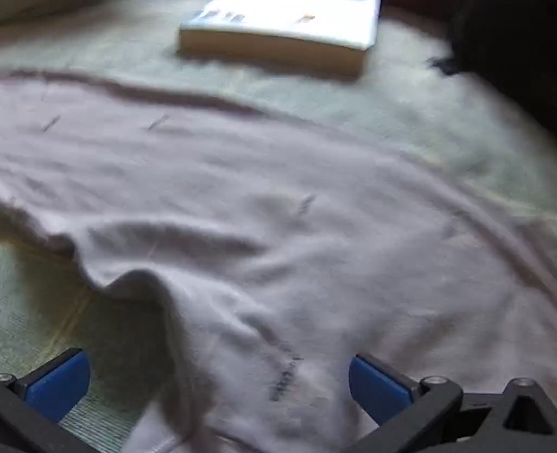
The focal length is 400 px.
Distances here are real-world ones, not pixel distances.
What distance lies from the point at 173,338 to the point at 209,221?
76 mm

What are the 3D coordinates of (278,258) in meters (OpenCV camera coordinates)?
(0.000, 0.015, 0.192)

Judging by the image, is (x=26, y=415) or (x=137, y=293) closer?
(x=26, y=415)

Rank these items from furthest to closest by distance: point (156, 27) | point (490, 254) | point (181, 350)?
point (156, 27), point (490, 254), point (181, 350)

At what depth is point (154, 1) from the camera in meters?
0.46

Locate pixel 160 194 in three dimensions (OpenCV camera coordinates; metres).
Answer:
(-0.063, -0.018, 0.213)

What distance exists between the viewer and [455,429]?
0.258 feet

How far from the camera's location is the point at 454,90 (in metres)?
0.35

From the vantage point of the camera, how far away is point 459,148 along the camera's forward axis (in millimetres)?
283

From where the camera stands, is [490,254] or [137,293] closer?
[137,293]

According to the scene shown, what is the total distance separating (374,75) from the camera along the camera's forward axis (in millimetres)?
337

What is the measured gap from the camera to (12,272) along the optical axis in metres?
0.17

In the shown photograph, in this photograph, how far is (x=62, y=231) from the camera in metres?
0.17

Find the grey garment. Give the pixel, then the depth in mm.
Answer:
(208, 192), 217 mm

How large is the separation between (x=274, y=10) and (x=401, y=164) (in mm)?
239

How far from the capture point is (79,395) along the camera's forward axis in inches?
3.90

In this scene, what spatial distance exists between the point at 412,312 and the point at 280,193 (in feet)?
0.31

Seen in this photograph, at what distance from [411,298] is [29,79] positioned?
0.36m
